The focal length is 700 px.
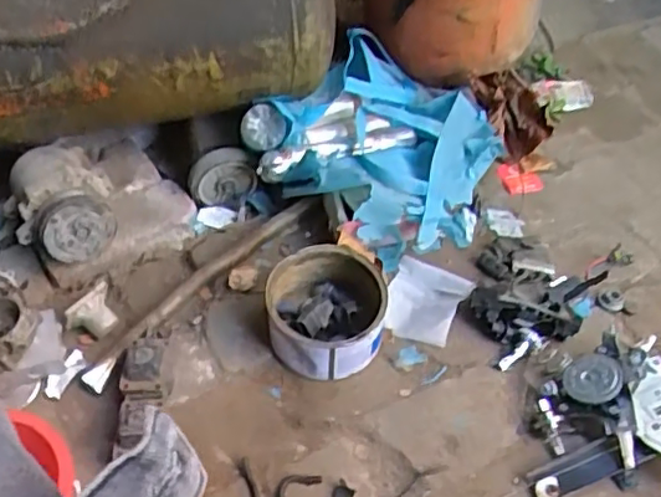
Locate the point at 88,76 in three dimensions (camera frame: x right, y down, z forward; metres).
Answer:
(-0.307, -0.219, 0.894)

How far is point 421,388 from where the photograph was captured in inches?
35.92

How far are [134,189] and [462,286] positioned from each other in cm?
53.3

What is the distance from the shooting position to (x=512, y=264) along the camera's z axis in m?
1.014

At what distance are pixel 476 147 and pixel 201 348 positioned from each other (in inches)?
21.28

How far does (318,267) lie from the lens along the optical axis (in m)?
0.968

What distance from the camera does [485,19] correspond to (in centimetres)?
122.5

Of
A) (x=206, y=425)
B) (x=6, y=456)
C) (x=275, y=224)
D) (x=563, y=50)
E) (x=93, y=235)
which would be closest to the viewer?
(x=6, y=456)

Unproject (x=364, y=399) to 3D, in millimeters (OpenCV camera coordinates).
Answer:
(44, 193, 901)

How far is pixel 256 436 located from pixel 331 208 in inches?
13.84

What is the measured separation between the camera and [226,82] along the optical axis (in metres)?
1.029

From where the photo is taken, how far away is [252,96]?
105.2 cm

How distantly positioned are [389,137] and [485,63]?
10.54 inches

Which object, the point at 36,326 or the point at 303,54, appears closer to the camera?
the point at 36,326

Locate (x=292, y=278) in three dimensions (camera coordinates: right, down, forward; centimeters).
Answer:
(-5.2, 4.2, 96.7)

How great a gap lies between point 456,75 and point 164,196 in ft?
1.864

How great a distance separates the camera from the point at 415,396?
2.964 feet

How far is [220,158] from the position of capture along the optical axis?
109.1 centimetres

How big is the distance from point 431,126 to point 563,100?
0.313 metres

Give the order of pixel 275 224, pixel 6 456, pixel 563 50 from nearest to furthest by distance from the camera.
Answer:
pixel 6 456 < pixel 275 224 < pixel 563 50

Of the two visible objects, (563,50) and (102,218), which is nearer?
(102,218)

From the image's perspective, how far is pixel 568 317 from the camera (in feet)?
3.125
